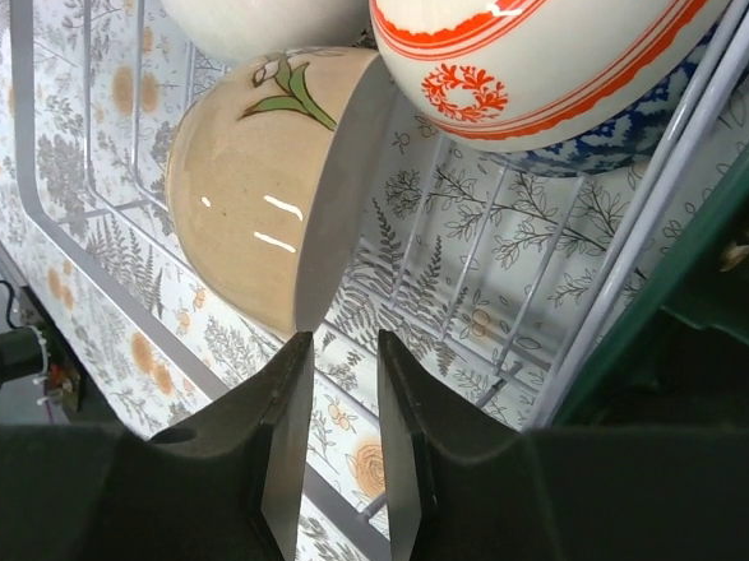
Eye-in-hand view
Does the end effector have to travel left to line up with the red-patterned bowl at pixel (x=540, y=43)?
no
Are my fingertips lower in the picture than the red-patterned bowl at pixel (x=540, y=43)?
yes
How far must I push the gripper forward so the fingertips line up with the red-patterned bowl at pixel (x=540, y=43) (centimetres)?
4.1 cm
